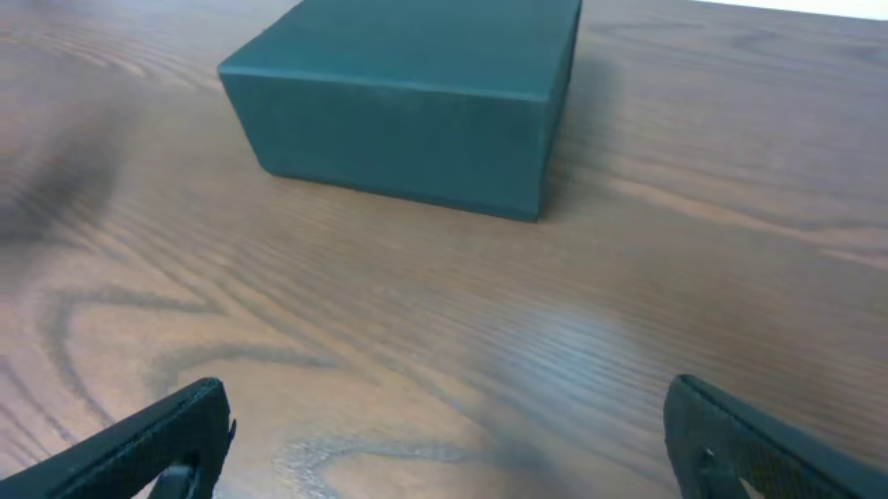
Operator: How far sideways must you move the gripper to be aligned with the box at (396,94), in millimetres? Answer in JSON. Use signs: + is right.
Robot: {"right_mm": -25}
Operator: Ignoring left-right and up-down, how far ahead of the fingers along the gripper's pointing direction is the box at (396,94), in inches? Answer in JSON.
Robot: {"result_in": 7.3}
